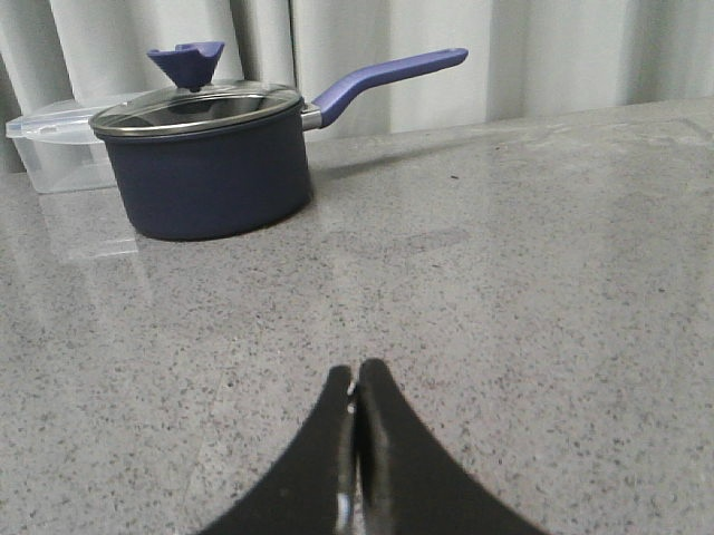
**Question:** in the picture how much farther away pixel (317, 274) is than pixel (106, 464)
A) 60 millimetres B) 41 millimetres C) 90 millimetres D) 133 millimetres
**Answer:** D)

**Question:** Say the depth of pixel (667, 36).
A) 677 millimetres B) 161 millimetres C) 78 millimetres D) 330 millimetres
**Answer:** A)

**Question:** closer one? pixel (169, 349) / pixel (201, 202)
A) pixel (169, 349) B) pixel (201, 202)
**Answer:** A)

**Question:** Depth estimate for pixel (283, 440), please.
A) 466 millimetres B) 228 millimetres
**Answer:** B)

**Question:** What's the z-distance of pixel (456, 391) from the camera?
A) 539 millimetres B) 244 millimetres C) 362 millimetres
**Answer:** B)

